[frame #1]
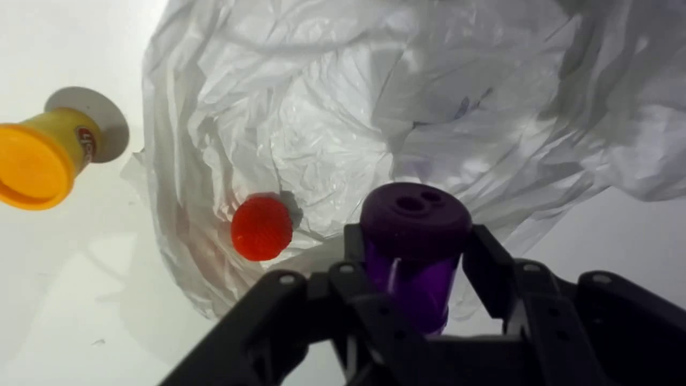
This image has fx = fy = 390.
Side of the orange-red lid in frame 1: left.
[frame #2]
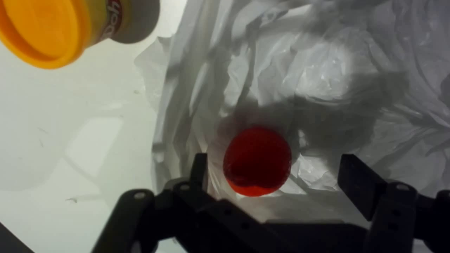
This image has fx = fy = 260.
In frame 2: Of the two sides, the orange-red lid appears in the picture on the left.
